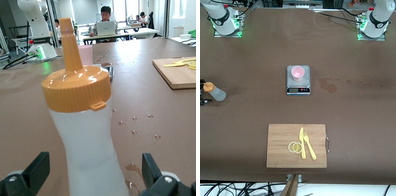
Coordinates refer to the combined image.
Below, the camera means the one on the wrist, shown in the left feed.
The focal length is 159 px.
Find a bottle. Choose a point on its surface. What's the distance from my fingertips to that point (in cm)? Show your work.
Where the fingertips would meet: pixel (97, 156), depth ≈ 16.4 cm
Bottle: pixel (85, 142), depth ≈ 12.5 cm
Ahead = object depth - fingertip depth = 12.5 - 16.4 = -3.9 cm
Right of the fingertips ≈ -0.6 cm
Down from the fingertips ≈ -2.5 cm
Distance = √(ahead² + right² + down²) = √((-3.9)² + (-0.6)² + (-2.5)²) = 4.7 cm
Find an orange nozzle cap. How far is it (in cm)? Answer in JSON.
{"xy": [76, 88], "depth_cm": 10.6}
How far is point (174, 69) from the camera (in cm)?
57.2
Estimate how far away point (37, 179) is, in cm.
12.4
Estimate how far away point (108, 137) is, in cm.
13.4
